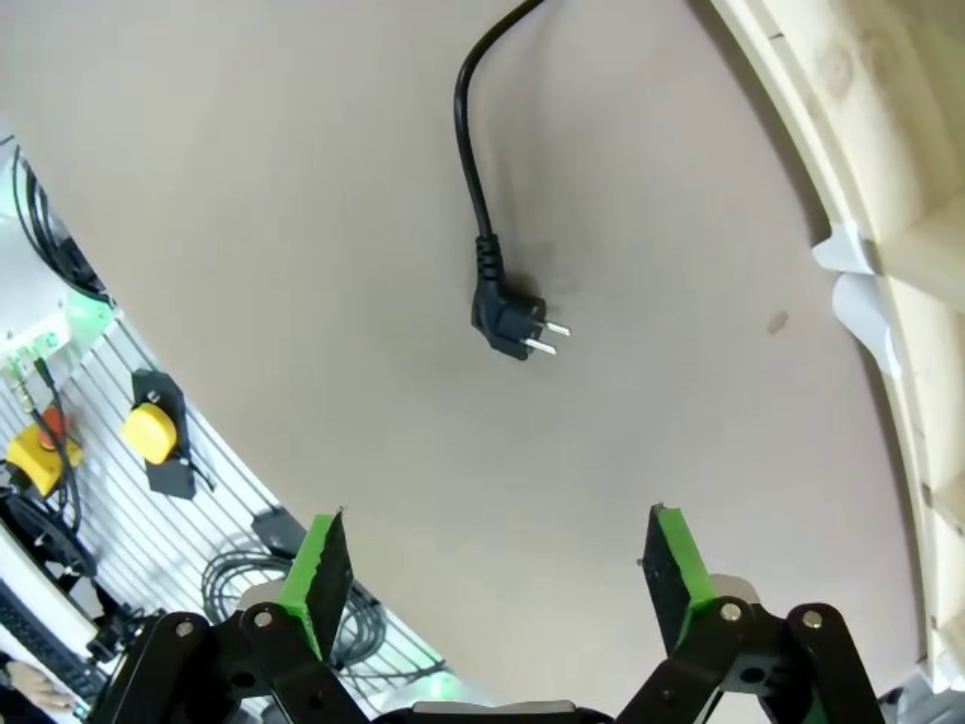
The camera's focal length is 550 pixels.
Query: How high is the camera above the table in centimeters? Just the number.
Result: 30.6
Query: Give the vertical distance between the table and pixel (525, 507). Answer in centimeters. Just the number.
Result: 0.0
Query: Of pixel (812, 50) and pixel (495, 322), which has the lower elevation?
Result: pixel (495, 322)
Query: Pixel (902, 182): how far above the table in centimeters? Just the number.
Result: 7.2
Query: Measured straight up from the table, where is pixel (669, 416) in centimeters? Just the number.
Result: 0.0
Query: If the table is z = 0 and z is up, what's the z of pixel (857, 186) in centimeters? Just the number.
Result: 7.0
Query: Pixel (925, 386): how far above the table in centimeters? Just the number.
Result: 7.0
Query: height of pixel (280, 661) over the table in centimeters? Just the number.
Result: 25.1
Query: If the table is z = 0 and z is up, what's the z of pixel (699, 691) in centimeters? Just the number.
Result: 26.0
